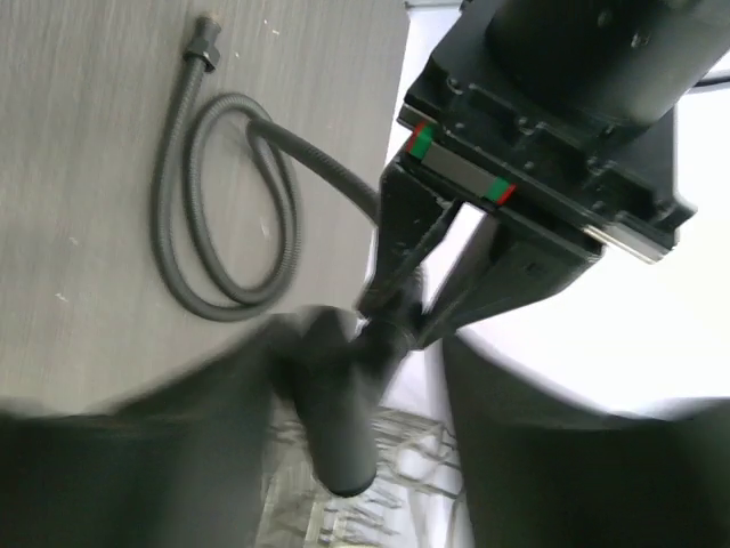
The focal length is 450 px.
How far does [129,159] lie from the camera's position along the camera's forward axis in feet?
0.957

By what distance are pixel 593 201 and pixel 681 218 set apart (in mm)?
23

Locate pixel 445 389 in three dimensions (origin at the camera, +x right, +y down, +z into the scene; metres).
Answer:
(0.018, 0.027, 0.103)

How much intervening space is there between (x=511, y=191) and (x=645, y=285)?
641 mm

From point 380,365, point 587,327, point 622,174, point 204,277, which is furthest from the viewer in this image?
point 587,327

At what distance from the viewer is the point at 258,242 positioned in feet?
1.452

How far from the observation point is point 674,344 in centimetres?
61.9

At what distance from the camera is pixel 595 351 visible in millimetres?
652

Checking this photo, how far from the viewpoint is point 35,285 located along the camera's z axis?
24.7 centimetres

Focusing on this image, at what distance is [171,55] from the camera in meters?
0.310

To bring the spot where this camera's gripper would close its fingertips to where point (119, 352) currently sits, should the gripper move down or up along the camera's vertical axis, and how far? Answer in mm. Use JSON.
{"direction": "down", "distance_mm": 36}

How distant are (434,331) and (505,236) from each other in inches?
1.34

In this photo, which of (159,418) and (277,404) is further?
(277,404)

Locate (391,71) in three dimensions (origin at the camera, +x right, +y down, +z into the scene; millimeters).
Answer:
(40, -324, 713)

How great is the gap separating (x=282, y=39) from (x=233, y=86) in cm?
9.1

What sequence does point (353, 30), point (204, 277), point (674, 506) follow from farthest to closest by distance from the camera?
point (353, 30)
point (204, 277)
point (674, 506)

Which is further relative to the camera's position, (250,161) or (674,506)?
(250,161)

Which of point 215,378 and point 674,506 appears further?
point 215,378

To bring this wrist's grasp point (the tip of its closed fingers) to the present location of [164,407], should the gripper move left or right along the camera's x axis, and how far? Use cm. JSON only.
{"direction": "left", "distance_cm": 3.0}

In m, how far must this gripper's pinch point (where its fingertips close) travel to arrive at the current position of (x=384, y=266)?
0.023

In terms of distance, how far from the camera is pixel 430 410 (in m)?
0.731

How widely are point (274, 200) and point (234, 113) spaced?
0.331ft

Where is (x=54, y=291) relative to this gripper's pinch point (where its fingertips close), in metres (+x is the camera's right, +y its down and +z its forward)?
(-0.180, -0.007, 0.109)

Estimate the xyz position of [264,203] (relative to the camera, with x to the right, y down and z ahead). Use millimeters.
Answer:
(-101, -69, 441)

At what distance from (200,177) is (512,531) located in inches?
13.13

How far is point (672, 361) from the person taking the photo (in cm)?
61.8

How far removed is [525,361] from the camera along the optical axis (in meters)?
0.684
